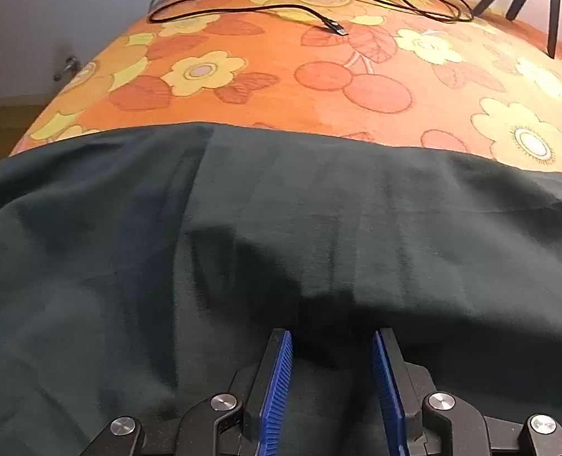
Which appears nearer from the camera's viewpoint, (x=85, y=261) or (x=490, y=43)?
(x=85, y=261)

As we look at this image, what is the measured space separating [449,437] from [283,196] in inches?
4.35

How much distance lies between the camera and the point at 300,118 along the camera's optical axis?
203 millimetres

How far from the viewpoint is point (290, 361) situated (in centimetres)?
11.2

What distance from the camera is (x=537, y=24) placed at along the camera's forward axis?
14.40 inches

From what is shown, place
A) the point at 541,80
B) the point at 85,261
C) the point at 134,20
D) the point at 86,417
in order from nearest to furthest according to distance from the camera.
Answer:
the point at 86,417, the point at 85,261, the point at 541,80, the point at 134,20

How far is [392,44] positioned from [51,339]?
0.33m

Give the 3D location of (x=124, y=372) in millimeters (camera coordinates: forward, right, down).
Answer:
(115, -64, 55)

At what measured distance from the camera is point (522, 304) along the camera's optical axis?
10.9 centimetres

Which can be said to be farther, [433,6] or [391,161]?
[433,6]

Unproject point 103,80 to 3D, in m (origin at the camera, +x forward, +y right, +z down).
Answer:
(0.253, -0.163, -0.132)

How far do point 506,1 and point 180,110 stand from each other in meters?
0.52

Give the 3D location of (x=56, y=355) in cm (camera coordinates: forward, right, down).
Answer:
(11.7, -10.1, 5.3)

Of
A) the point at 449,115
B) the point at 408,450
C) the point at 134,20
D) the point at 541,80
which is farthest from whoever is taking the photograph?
the point at 134,20

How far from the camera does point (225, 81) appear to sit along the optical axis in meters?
0.23

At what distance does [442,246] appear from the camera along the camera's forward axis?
128 millimetres

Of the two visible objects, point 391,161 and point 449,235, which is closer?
point 449,235

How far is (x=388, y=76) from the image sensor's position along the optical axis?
0.758 feet

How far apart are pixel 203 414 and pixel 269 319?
0.05m

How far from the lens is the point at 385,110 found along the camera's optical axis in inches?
8.14

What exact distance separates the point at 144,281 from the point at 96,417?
0.06 meters

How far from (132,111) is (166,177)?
3.96 inches

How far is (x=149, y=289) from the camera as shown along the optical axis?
5.22 inches
